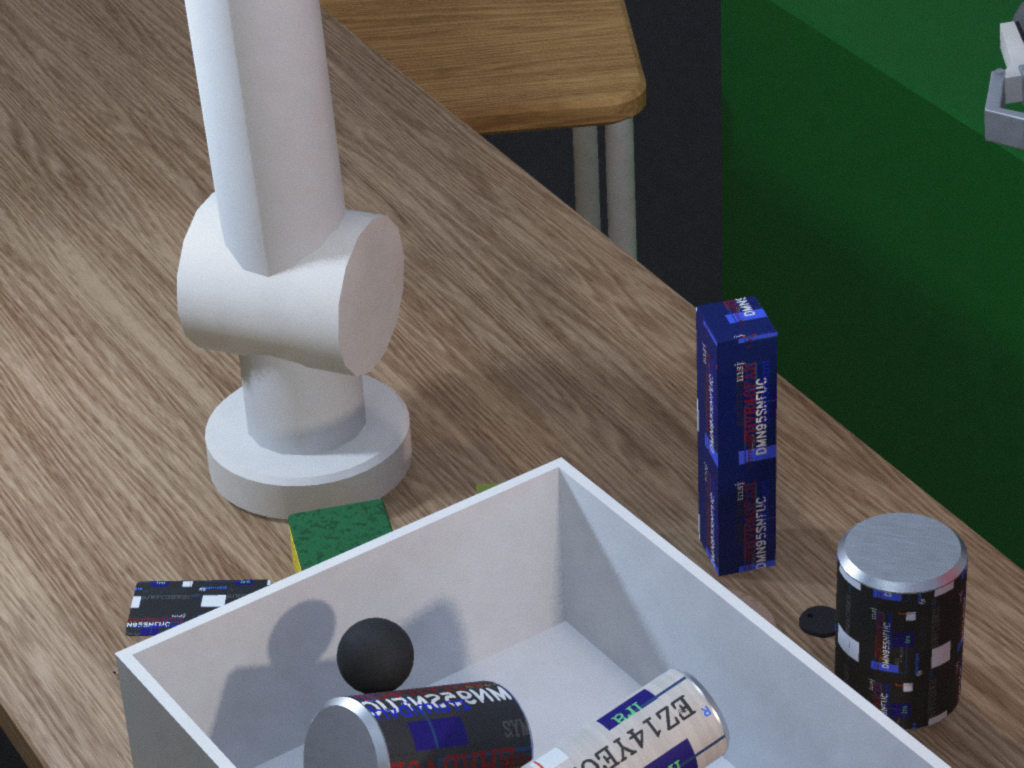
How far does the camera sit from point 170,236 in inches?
84.52

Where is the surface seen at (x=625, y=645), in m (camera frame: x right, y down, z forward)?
(0.068, 0.156, 1.676)

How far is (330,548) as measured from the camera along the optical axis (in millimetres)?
1744

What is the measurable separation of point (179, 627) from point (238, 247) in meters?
0.297

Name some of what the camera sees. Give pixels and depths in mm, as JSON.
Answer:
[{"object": "box", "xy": [737, 434], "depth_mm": 1708}, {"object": "ball", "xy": [375, 656], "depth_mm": 1531}]

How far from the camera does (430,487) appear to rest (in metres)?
1.860

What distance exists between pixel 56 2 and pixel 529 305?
67.9 centimetres

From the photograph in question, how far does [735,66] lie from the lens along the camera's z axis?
286.5 centimetres

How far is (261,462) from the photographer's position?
1.832m

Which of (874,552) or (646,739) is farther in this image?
(874,552)

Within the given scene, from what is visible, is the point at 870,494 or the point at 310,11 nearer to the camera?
the point at 310,11

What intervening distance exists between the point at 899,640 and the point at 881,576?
0.135 ft

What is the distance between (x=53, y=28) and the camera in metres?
2.453

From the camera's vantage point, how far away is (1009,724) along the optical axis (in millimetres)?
1638

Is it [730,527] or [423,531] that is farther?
[730,527]

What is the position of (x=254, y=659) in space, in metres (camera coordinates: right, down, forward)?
(-0.146, 0.157, 1.594)

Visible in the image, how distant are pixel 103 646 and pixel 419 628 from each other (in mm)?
213

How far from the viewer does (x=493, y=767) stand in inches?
60.33
